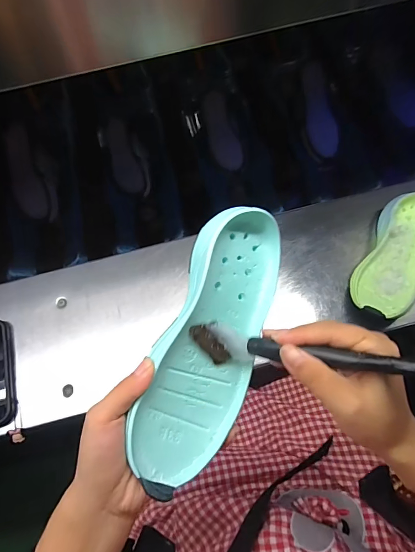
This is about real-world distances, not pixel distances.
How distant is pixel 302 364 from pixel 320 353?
0.047ft

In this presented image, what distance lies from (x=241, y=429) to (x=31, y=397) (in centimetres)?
31.4

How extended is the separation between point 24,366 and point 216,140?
535 mm

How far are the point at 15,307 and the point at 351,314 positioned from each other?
1.751 feet

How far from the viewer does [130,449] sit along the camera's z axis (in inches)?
9.67

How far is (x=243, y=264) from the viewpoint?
312mm

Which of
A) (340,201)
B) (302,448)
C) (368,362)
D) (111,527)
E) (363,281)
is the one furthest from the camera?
(340,201)

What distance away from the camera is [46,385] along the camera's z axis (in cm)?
50.6

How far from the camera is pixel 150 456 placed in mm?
255

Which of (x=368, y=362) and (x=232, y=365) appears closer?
(x=368, y=362)

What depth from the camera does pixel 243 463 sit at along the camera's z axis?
43.7cm

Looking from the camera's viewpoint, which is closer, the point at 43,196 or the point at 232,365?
the point at 232,365

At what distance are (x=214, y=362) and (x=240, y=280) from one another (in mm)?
75

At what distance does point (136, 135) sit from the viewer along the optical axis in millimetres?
699

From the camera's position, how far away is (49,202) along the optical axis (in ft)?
2.113

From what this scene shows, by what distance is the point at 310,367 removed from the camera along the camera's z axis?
0.231m

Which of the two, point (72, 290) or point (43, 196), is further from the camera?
point (43, 196)

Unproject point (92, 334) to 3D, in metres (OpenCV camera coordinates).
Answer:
(-0.178, 0.091, 0.536)

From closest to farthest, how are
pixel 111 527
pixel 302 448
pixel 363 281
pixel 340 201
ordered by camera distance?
pixel 111 527 → pixel 302 448 → pixel 363 281 → pixel 340 201

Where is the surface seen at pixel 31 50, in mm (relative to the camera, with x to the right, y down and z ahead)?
(-269, -345, 527)

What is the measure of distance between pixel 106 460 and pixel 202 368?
96 mm

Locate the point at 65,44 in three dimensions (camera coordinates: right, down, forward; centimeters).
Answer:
(-20.9, -34.2, 50.9)

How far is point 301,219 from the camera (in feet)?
2.006
